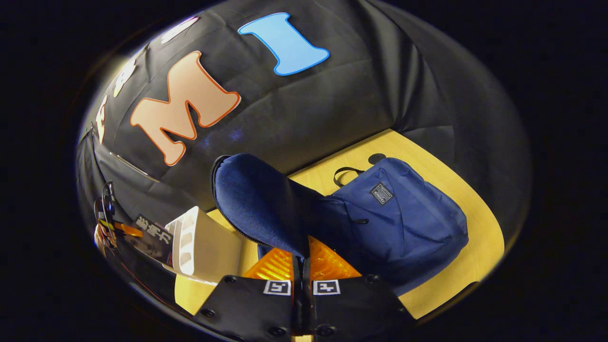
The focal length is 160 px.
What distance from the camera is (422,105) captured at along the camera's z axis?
0.39m

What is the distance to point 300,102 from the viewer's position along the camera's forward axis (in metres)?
0.37

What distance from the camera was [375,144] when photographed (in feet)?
1.58

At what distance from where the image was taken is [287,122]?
40.6 centimetres

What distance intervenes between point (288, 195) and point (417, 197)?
0.23 metres

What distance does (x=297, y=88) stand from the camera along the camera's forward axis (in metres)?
0.34

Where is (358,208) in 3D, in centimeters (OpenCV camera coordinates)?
(10.1, 6.9, 26.3)

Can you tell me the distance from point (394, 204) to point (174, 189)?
0.80 meters

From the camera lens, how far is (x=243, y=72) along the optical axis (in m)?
0.29

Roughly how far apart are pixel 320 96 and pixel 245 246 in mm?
539

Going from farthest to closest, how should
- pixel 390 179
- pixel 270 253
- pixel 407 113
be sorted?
pixel 407 113 > pixel 390 179 > pixel 270 253

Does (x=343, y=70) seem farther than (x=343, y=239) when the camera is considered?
Yes

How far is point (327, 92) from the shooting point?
0.36 metres

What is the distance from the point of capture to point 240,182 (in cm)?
11.2

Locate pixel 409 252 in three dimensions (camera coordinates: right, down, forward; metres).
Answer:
(0.158, 0.131, 0.160)

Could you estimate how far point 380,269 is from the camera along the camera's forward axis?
164 mm

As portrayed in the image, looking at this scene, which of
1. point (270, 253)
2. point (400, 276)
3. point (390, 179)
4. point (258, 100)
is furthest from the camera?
point (258, 100)

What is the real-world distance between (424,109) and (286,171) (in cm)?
60.6

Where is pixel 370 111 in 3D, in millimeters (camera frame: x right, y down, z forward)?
(215, -232, 419)

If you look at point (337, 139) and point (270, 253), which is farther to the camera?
point (337, 139)

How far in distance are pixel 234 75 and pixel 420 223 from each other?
544 millimetres

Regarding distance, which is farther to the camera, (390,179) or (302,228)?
(390,179)

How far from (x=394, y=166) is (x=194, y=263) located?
19.61 inches
